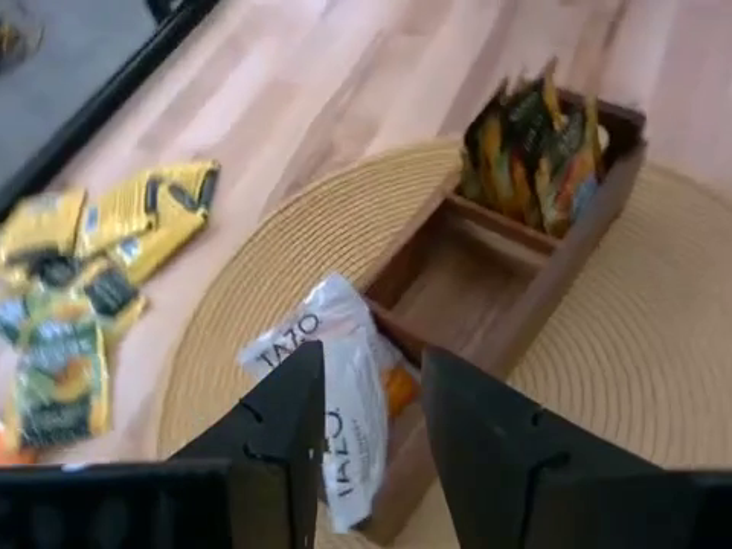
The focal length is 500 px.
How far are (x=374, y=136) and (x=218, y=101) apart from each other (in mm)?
164

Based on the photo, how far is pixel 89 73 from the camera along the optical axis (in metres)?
2.19

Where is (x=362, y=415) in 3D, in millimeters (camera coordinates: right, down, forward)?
(-2, 58, 202)

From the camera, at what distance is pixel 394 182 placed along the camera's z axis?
0.35 metres

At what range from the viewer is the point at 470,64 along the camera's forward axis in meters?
0.41

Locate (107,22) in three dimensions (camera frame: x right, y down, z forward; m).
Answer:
(-1.319, -1.287, 2.424)

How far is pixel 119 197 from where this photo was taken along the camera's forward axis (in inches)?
15.07

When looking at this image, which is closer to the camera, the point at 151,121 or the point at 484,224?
the point at 484,224

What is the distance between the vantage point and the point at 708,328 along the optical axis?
0.26m

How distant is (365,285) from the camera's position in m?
0.25

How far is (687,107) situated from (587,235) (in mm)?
164

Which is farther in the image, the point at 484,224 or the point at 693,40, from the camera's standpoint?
the point at 693,40

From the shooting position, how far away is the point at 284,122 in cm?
41.1

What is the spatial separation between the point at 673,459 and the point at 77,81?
8.625 feet

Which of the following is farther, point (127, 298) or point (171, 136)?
point (171, 136)

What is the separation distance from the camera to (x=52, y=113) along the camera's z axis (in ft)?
6.82

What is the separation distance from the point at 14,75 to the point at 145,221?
2699 millimetres
